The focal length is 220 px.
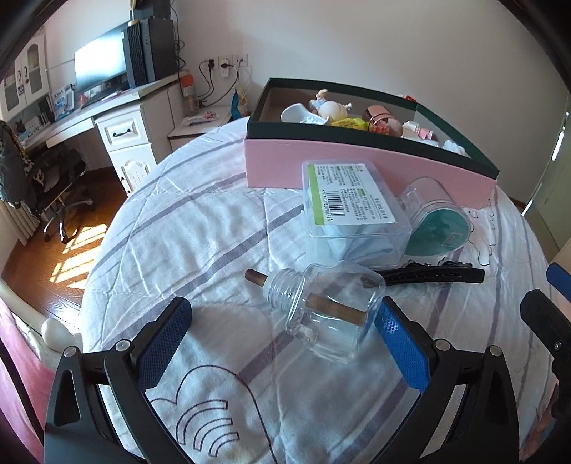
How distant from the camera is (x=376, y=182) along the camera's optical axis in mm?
136

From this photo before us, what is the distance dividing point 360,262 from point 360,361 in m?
0.055

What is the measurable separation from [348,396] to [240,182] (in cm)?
17.7

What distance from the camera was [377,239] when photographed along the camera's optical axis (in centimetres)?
11.0

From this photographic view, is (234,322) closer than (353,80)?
Yes

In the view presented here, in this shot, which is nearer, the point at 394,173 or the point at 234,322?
the point at 234,322

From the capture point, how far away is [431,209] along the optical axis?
108 millimetres

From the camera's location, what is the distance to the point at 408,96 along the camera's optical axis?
103.3cm

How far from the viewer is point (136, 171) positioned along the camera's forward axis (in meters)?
0.901

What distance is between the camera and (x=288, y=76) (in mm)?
1031

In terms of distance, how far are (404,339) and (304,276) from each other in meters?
0.058

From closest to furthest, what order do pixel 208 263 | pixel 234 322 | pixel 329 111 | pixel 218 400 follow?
pixel 218 400 < pixel 234 322 < pixel 208 263 < pixel 329 111

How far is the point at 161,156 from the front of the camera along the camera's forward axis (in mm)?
915

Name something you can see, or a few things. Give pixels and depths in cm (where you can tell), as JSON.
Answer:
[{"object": "teal insert", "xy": [436, 222], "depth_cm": 11.5}, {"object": "black hair clip", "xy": [431, 275], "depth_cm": 11.8}, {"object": "clear labelled plastic box", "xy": [352, 214]}, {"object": "clear glass bottle", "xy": [329, 307]}, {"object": "pink storage box", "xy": [276, 162], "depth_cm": 16.8}]

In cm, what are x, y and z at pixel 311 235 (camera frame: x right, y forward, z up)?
(1.4, 10.6, 0.0)

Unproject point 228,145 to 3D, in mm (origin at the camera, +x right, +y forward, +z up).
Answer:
(-61, 235, 104)

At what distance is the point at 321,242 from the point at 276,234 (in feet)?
0.156

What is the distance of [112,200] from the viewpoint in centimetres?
125.0
